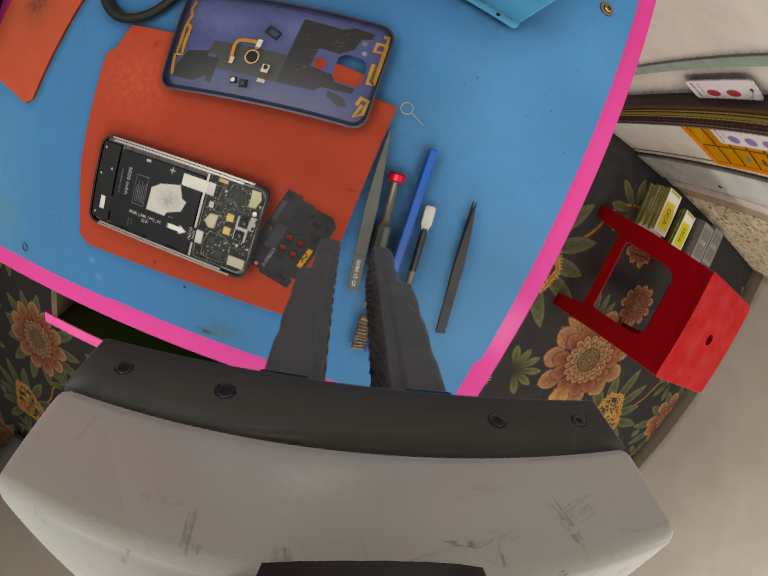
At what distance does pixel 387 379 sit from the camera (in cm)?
10.2

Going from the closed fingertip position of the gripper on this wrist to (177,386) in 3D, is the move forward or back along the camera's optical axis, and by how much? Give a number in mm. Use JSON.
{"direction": "back", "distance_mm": 142}

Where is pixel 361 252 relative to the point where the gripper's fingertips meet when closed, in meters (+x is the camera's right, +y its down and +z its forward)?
(0.000, -0.014, 0.081)

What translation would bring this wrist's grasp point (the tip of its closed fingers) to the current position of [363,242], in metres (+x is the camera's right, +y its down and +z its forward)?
(0.002, -0.021, 0.077)

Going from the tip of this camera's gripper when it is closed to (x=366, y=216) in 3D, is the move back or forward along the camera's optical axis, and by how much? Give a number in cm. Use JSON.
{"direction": "forward", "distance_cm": 6.8}

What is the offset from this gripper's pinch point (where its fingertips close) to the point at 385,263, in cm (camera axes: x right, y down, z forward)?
(1.8, 0.2, -2.6)

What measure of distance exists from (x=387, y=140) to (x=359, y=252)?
0.089 metres

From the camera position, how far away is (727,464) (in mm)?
1069

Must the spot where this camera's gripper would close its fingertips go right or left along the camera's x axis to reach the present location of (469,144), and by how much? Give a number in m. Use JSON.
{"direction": "right", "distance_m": 0.083}

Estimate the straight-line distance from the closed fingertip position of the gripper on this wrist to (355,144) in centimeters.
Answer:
10.1

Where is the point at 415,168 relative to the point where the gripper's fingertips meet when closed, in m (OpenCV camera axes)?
(0.041, -0.076, 0.061)

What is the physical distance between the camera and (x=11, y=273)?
98.7 cm

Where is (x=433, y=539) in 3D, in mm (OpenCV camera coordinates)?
(8, 38, 47)

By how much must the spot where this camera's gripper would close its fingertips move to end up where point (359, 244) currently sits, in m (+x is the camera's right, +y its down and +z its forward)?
(-0.001, -0.020, 0.078)

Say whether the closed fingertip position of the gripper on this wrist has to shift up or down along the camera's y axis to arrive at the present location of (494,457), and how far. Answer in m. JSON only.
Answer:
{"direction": "down", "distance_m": 0.048}

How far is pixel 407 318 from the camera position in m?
0.134

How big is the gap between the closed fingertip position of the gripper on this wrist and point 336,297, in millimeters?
102

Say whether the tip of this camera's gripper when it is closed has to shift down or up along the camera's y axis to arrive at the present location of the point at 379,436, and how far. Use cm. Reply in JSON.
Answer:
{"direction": "down", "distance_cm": 4.2}
